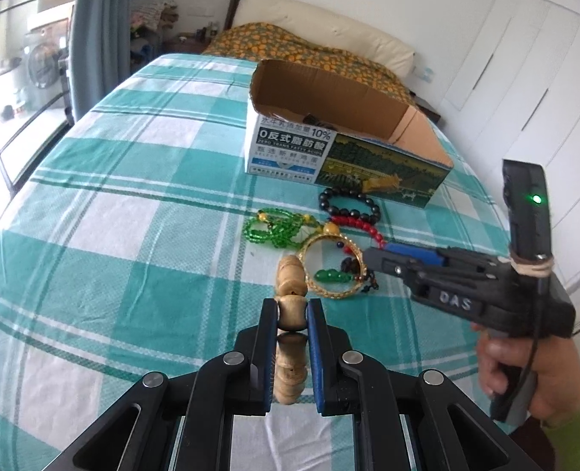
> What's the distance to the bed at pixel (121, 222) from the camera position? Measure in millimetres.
217 millimetres.
